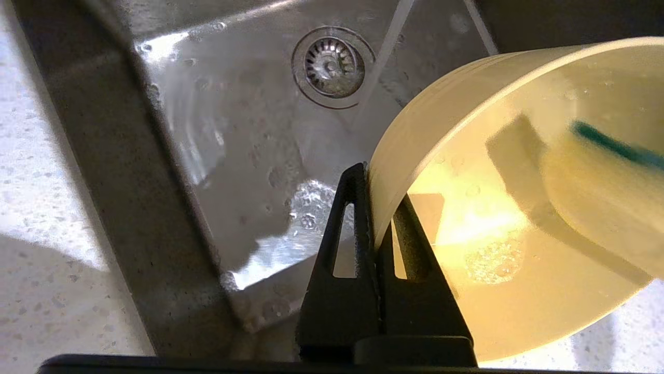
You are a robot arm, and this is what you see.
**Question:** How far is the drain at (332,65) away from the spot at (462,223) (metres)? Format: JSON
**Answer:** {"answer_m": 0.350}

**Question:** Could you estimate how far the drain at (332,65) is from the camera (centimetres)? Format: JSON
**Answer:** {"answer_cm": 45.9}

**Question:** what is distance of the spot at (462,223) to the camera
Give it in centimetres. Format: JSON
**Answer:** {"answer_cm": 17.0}

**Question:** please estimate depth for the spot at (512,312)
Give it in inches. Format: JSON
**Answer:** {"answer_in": 5.8}

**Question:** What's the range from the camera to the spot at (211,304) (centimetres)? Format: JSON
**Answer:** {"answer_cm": 33.4}

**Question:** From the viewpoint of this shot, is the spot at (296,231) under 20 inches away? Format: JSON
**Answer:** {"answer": true}

